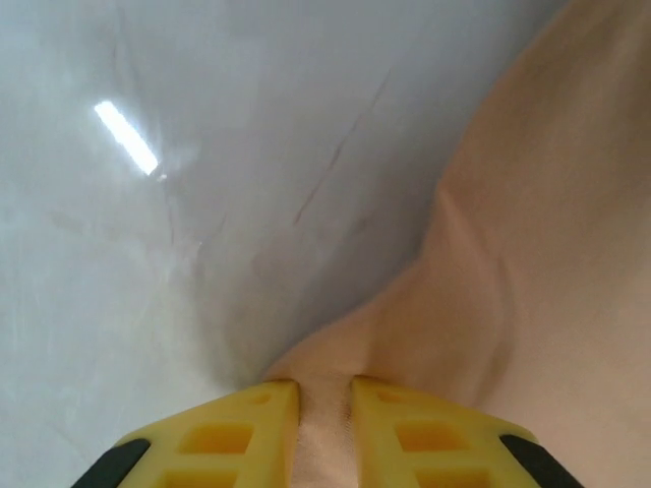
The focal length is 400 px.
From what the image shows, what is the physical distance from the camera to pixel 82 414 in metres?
0.097

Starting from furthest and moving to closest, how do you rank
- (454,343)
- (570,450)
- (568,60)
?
(570,450) > (454,343) > (568,60)

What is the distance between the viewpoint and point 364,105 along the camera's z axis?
61 mm

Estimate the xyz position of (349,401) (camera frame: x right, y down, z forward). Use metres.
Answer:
(0.006, 0.034, 0.086)

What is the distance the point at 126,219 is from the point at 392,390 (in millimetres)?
60

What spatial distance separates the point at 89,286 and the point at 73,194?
0.019 meters

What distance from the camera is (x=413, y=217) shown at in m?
0.070

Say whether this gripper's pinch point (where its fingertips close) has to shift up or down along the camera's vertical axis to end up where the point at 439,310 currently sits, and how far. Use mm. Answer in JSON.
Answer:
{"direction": "up", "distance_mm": 23}

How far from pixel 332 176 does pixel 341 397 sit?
4.8 cm

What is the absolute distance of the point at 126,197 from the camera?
68 millimetres

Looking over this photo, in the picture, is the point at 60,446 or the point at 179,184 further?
the point at 60,446

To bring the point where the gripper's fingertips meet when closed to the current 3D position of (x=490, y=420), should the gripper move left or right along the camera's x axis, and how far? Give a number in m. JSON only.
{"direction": "right", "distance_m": 0.029}

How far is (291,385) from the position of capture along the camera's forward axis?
0.276 feet

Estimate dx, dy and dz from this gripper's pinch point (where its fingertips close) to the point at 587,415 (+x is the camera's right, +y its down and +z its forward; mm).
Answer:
(63, 6, 2)

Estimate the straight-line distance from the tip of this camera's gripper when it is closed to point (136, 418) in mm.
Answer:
47

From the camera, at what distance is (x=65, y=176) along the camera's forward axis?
0.066 m

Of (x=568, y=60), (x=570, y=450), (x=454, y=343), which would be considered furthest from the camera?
(x=570, y=450)

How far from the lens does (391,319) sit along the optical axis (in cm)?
7.7

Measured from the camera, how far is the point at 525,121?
0.063 metres

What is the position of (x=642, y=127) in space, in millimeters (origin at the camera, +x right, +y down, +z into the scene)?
(52, -19, 64)

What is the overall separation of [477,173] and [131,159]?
0.187ft

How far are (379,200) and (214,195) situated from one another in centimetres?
2.8

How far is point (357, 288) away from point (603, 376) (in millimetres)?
61

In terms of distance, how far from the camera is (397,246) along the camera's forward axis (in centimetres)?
7.3

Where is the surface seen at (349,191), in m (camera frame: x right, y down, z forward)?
(0.005, -0.009, 0.068)

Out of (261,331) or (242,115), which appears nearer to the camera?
(242,115)

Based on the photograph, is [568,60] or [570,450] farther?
[570,450]
